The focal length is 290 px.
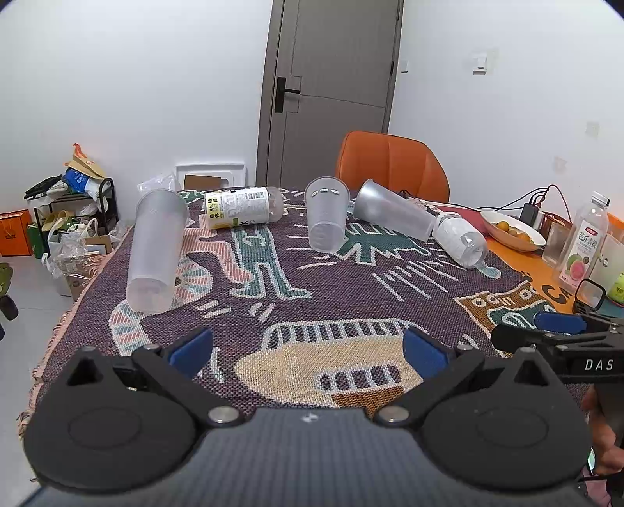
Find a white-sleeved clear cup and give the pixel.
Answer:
(460, 238)

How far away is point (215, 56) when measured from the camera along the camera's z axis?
55.00 inches

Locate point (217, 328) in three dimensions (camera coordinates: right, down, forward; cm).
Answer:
(-9.5, 7.0, 28.4)

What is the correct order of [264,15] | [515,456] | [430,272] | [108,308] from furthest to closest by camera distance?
1. [264,15]
2. [430,272]
3. [108,308]
4. [515,456]

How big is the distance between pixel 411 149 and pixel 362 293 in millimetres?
889

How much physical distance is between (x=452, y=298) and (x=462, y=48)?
4.744ft

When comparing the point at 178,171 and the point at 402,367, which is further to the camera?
the point at 178,171

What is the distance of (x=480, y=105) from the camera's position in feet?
3.423

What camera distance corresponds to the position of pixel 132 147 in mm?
1538

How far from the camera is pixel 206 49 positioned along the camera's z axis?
1.355m

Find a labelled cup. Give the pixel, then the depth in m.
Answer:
[242,207], 0.460 m

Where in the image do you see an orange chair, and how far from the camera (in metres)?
(390, 164), 1.040 metres

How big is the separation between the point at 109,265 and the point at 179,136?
1.580m

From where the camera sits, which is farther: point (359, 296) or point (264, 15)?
point (264, 15)

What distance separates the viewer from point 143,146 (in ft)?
5.111

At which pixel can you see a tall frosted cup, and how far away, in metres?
[156,250], 0.306 metres

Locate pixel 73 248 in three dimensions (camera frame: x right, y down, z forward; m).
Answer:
(-1.083, -0.057, 1.003)

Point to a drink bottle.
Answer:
(585, 242)

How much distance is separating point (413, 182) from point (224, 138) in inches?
48.79

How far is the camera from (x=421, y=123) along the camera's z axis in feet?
4.973

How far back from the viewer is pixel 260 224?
50.6 centimetres

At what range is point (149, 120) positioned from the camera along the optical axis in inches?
58.63
